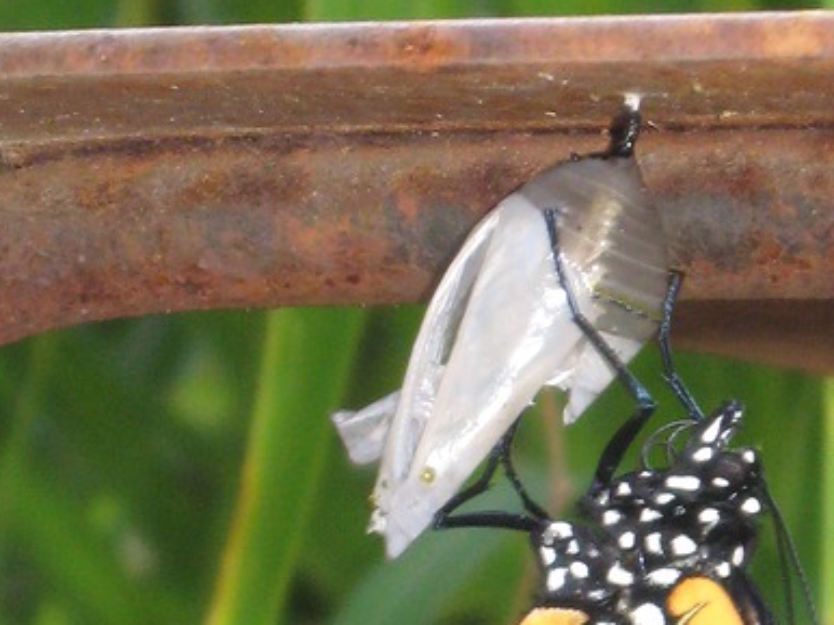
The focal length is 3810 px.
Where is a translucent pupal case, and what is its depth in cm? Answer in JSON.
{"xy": [513, 329], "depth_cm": 17.8}
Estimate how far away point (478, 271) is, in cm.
17.8
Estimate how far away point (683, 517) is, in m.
0.232
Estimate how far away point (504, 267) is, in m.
0.177
